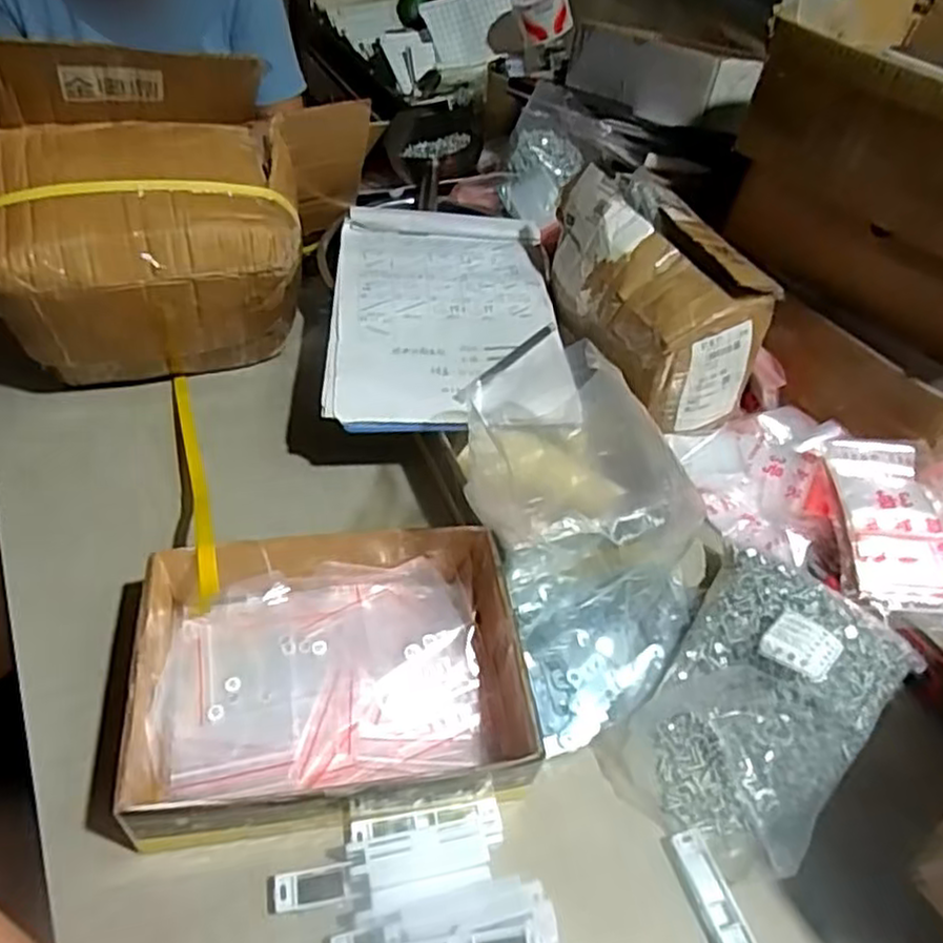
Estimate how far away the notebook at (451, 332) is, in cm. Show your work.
Edge pixels: (329, 322), (556, 322)
Physical size ≈ 22.2 cm
Size in the image = 556 - 329 = 227 px
Focal length ≈ 750 px
Distance = focal length × physical size / size in the image = 750 × 22.2 / 227 = 73.3 cm
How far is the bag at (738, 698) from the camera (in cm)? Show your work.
Edge pixels: (835, 590), (666, 832)
Physical size ≈ 21.0 cm
Size in the image = √((835 - 666)² + (832 - 590)²) = 295 px
Distance = focal length × physical size / size in the image = 750 × 21.0 / 295 = 53.4 cm
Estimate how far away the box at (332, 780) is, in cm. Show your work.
Edge pixels: (121, 732), (540, 732)
Physical size ≈ 29.2 cm
Size in the image = 540 - 121 = 419 px
Distance = focal length × physical size / size in the image = 750 × 29.2 / 419 = 52.3 cm
